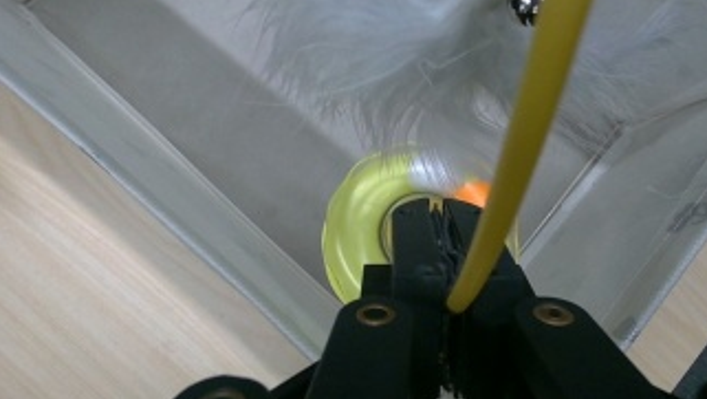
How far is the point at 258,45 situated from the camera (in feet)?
1.339

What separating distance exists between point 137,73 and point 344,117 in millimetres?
175

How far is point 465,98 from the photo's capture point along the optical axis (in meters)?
0.379

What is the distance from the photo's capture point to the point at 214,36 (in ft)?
1.349

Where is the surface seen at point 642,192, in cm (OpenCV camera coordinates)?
(17.4, -0.4, 27.5)

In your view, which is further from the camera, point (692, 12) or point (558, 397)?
point (692, 12)

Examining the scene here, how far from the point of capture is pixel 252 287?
0.208 metres

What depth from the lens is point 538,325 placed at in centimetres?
6.8

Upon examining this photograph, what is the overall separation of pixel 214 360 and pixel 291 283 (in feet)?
0.308

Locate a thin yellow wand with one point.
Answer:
(527, 124)

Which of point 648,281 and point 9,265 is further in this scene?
point 9,265

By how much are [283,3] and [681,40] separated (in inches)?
11.77

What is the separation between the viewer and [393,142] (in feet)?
1.270

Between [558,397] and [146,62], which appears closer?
[558,397]

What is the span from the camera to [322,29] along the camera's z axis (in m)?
0.403

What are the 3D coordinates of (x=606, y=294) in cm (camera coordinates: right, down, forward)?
(12.4, 4.7, 22.4)

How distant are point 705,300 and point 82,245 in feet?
1.675

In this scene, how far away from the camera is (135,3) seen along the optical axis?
0.420m
